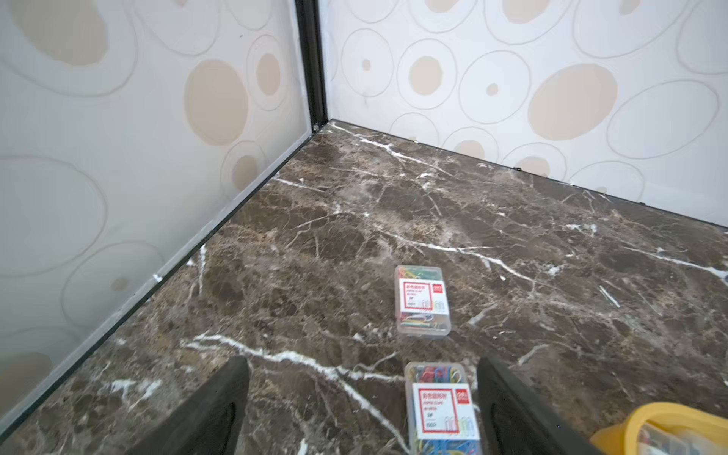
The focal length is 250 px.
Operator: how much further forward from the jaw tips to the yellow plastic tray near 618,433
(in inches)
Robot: Roughly 1.3 inches.
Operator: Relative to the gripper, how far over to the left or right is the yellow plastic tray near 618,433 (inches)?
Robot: Right: 6.9 inches.
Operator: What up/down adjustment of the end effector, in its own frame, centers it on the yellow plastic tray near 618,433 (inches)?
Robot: Down: 4.2 inches.
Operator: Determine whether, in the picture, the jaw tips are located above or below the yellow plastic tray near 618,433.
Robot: Above.
